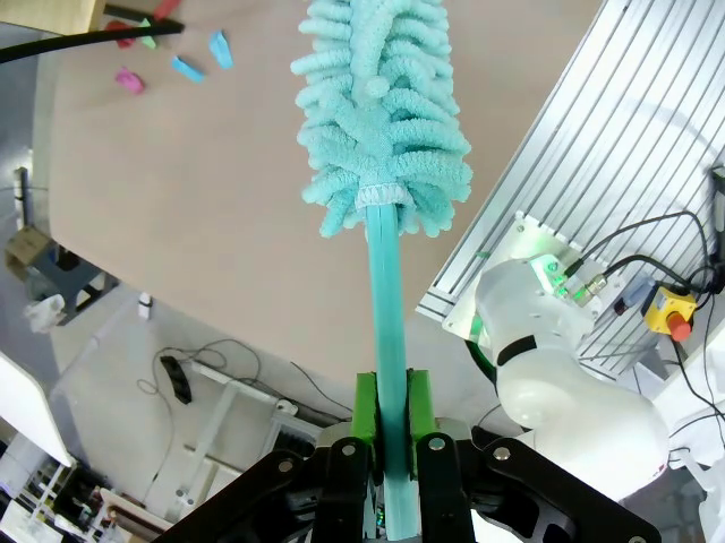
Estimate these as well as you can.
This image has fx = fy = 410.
(1) How much distance separates the camera from the handle located at (387, 328), in metres? Leave out the unit.
Solution: 0.127
(2) How far does the camera sit from the spot at pixel (412, 214), in metres? Leave out the unit.
Solution: 0.132
(3) Has the spot at pixel (562, 261) got more than 0.3 m of space between it and the camera? True or false?
Solution: true
